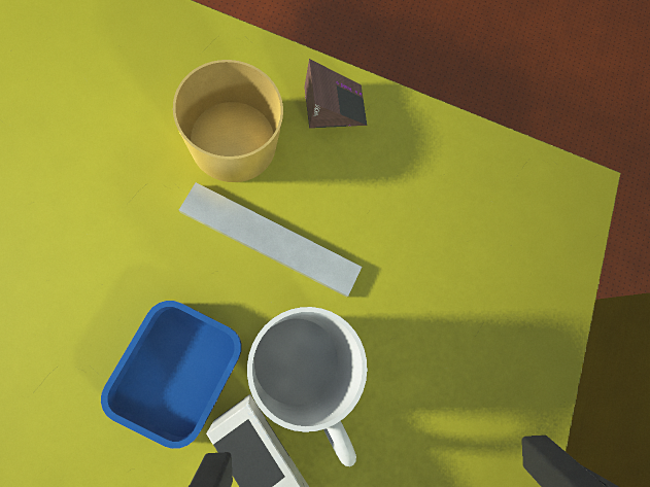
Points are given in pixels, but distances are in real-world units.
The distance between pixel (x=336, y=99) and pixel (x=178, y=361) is 25.4cm.
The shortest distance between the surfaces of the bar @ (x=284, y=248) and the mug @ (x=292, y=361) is 2.9cm.
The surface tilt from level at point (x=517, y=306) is 0 deg.
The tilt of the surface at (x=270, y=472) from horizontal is 0 deg.
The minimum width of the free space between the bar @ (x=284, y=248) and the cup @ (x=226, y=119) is 1.2cm.
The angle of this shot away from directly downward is 15 deg.
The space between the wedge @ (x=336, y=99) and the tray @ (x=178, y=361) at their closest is 18.9cm.
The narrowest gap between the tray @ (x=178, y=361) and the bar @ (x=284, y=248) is 6.5cm.
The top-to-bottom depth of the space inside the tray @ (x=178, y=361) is 1.8cm.
